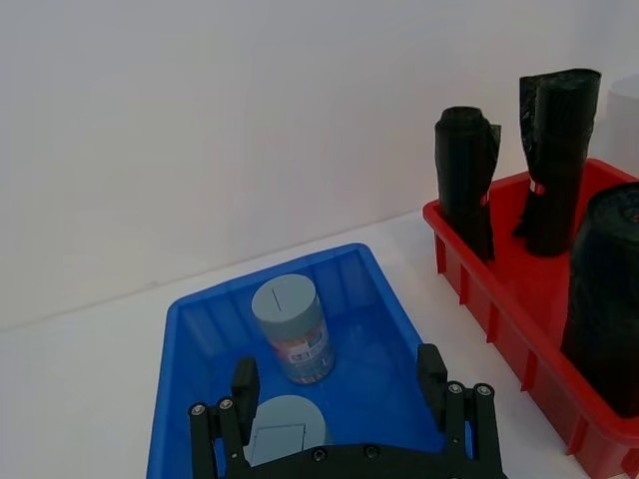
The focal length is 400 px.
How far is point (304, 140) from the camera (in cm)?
41.9
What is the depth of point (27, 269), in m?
0.44
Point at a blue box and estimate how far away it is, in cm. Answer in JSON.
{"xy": [369, 399], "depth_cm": 30.1}
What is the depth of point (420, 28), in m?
0.38
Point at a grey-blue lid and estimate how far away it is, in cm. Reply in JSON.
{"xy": [287, 308], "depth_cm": 28.3}
